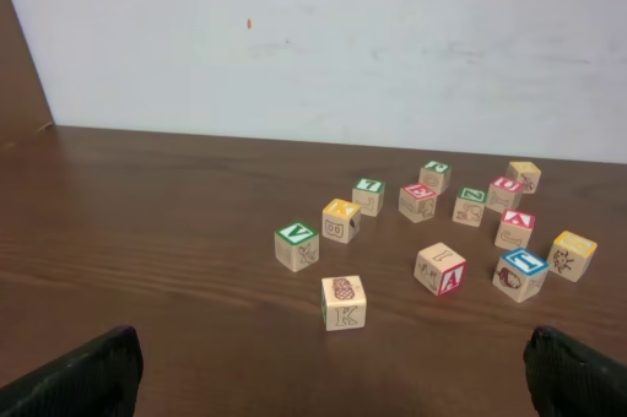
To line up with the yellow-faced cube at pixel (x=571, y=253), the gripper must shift right.
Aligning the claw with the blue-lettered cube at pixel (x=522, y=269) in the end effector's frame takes 6 inches right and 5 inches down.
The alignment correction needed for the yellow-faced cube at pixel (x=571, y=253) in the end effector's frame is 8 inches right and 5 inches down.
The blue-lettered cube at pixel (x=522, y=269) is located 11 inches from the end effector's fingertips.
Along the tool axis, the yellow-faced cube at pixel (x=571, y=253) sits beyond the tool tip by 9 inches.
